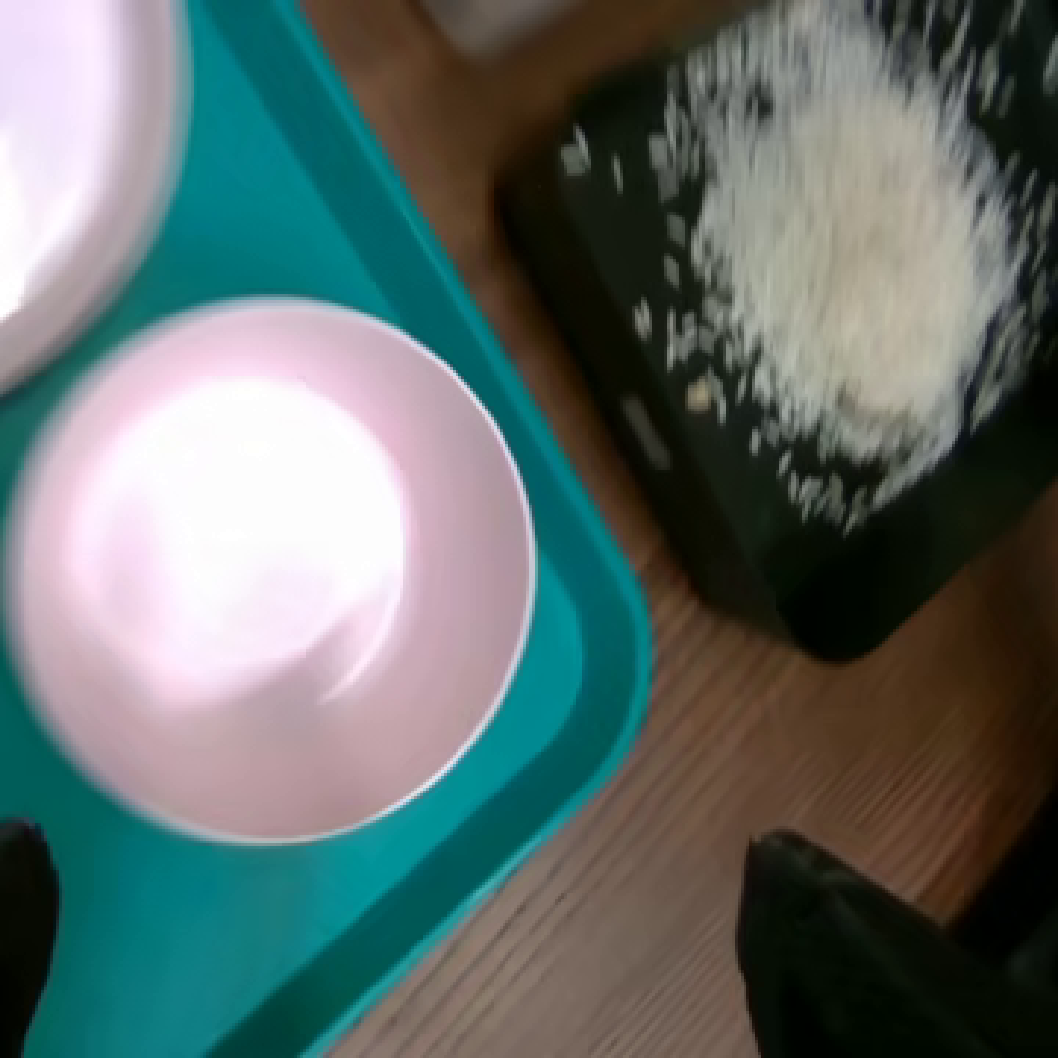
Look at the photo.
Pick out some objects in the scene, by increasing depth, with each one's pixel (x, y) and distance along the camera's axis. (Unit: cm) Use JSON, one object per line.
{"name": "white plate", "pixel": [268, 577], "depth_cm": 24.2}
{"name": "white rice pile", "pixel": [856, 254], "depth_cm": 33.4}

